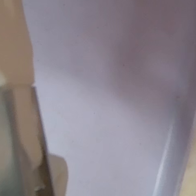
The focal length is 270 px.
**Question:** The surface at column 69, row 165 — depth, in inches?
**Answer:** 6.2 in

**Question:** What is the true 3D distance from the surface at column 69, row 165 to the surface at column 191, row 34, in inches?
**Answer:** 3.6 in

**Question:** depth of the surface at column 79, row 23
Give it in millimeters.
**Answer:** 128 mm

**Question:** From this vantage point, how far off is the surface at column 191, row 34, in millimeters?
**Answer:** 133 mm

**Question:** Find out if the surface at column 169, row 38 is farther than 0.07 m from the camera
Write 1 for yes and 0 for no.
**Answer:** 1

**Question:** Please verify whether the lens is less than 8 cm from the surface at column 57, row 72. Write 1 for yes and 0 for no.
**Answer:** 0

